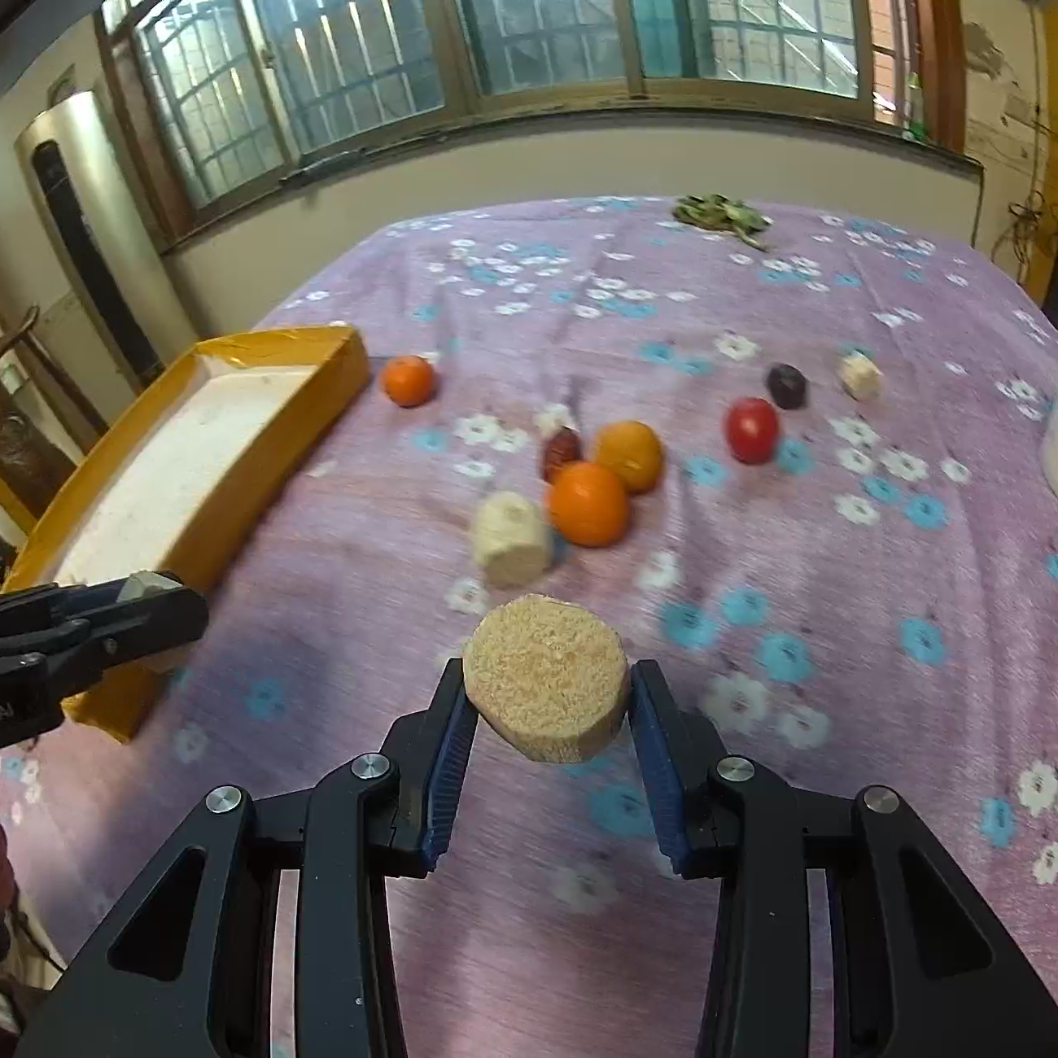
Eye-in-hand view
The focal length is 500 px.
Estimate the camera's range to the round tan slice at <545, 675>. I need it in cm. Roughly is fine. around 10 centimeters
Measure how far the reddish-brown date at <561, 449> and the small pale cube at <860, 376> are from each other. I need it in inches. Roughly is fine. around 7 inches
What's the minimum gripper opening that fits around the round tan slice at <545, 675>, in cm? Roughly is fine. around 4 centimeters
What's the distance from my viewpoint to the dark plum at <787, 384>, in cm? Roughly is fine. around 24 centimeters
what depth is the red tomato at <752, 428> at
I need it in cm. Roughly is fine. around 22 centimeters
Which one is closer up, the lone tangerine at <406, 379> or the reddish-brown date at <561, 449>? the reddish-brown date
